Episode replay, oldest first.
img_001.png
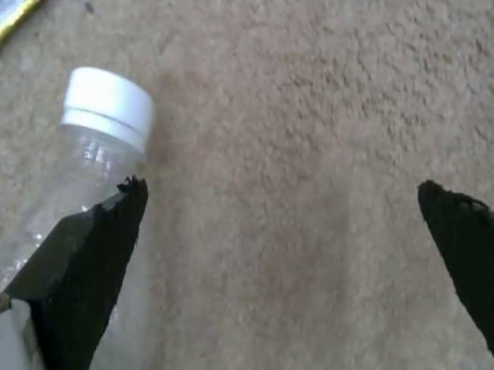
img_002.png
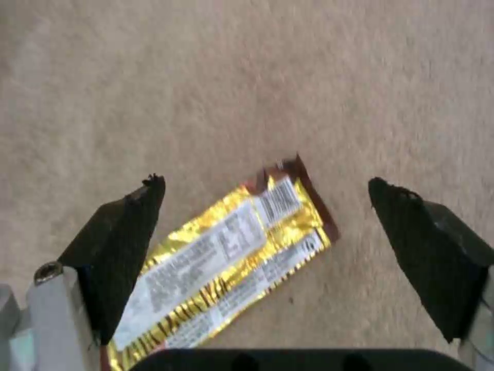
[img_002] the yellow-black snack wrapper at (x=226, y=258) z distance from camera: 8.3 inches
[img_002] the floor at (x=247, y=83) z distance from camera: 9.7 inches
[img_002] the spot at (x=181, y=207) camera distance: 8.7 inches
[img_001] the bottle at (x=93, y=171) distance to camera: 5.9 inches
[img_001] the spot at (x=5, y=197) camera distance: 6.1 inches
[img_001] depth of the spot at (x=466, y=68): 6.5 inches
